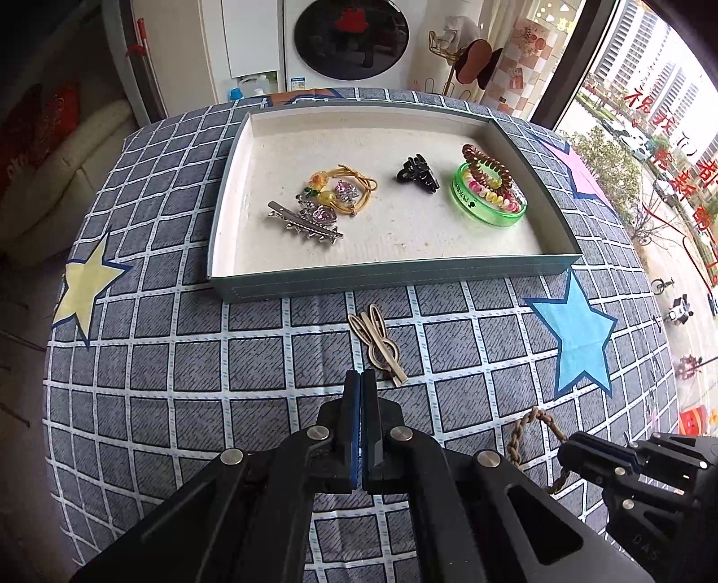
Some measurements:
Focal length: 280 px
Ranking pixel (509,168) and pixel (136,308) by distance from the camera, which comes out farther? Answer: Pixel (509,168).
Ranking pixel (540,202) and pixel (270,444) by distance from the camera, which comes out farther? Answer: Pixel (540,202).
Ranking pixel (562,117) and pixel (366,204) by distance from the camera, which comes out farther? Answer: Pixel (562,117).
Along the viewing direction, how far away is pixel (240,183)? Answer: About 8.4 in.
